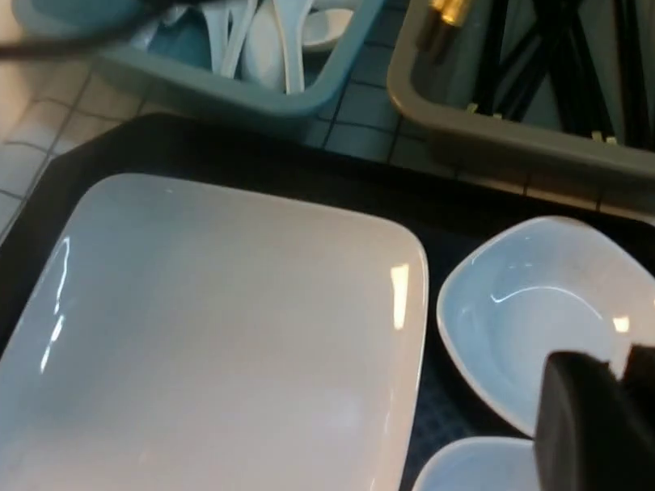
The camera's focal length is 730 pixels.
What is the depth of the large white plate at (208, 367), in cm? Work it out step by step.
Physical span ≈ 24.8 cm
Edge pixels: (14, 332), (424, 332)
Span in the image = 424 - 14 = 410 px
Distance from the camera = focal length · physical span / span in the image = 730 · 24.8 / 410 = 44.2 cm
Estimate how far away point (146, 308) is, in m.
0.462
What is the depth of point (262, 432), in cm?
42.0
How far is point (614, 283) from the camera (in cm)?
44.2
